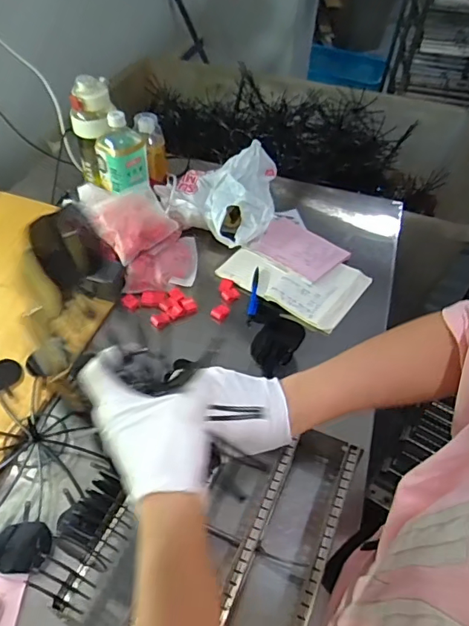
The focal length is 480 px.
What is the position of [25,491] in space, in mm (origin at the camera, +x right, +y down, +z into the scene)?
(-273, 233, 624)

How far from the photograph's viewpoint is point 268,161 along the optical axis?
101.5cm

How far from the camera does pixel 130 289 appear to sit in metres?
0.854

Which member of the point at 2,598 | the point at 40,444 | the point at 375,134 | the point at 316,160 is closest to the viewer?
the point at 2,598

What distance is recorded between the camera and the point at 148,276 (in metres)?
0.865

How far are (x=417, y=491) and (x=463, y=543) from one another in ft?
0.389

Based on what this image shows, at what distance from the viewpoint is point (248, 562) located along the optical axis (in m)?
0.515

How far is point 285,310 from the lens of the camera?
847 millimetres

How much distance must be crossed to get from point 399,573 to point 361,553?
9.19 inches

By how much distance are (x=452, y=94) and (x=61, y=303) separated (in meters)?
1.860

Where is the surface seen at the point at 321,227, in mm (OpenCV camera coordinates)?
(186, -182, 1017)

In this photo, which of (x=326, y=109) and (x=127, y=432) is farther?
(x=326, y=109)

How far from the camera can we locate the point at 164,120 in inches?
61.94

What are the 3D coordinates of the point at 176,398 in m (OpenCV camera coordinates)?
(-0.042, 0.061, 0.343)

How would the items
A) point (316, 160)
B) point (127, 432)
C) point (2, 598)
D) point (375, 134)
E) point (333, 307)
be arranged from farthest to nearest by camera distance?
point (375, 134) → point (316, 160) → point (333, 307) → point (2, 598) → point (127, 432)

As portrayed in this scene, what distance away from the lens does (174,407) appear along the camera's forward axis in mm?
337

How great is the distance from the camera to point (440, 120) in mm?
1709

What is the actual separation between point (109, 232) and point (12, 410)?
342 millimetres

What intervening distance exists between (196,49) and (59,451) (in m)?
2.180

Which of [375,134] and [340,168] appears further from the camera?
[375,134]

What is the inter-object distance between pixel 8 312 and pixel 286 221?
580 mm

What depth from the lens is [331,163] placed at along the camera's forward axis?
1.540 metres

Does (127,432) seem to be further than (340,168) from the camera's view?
No
